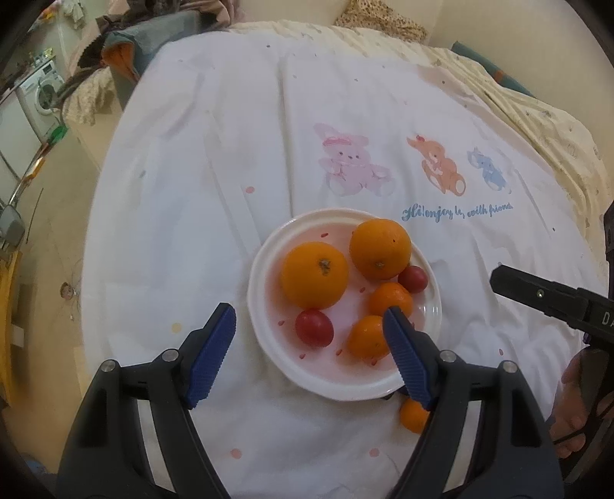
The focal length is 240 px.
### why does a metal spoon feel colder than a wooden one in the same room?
metal conducts heat away from your hand faster than wood does.

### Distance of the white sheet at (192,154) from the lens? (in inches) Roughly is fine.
~11 in

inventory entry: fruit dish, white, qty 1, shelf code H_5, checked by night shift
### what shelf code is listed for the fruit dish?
H_5

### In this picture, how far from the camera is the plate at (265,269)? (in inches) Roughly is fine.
~8 in

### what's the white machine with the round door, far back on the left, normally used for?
washing clothes

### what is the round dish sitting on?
a white sheet with teddy bear prints

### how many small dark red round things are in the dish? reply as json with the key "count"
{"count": 2}

